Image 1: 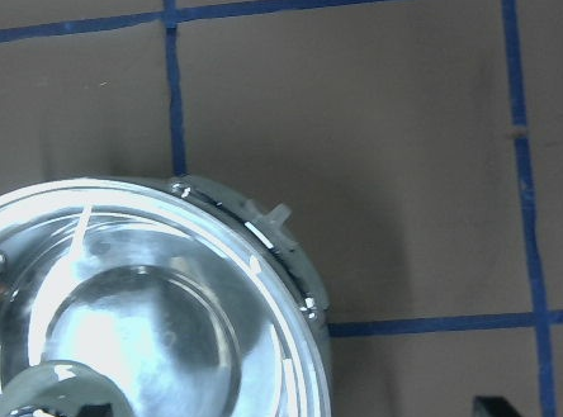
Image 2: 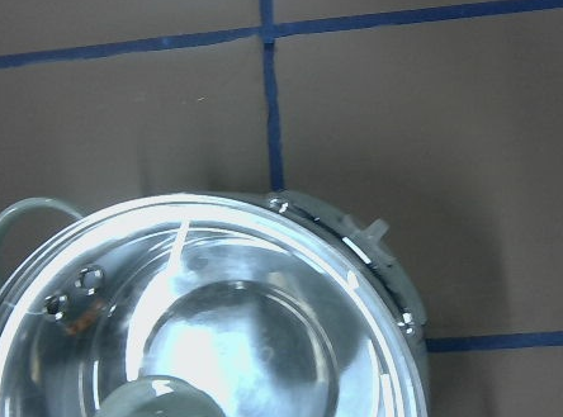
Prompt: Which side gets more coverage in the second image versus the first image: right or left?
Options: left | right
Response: left

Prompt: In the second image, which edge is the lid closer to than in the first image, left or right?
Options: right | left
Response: right

